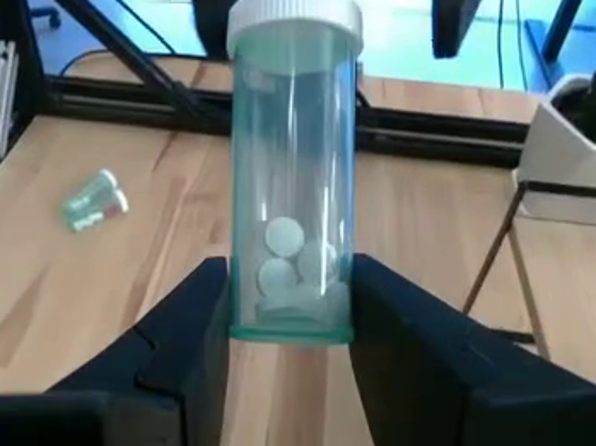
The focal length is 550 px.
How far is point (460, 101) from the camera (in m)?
0.761
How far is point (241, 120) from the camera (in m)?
0.110
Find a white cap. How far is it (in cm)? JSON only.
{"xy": [287, 2], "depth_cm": 10.8}
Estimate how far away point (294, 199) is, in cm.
10.2
